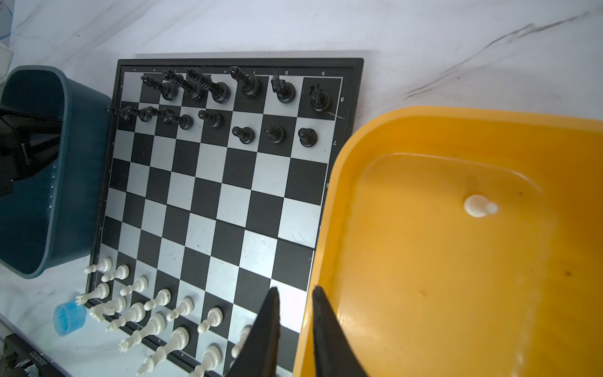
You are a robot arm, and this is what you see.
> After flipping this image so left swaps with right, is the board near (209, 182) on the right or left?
right
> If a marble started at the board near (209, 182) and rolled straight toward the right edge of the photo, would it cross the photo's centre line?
yes
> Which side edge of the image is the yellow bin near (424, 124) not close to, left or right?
left
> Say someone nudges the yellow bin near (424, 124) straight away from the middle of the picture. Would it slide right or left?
right
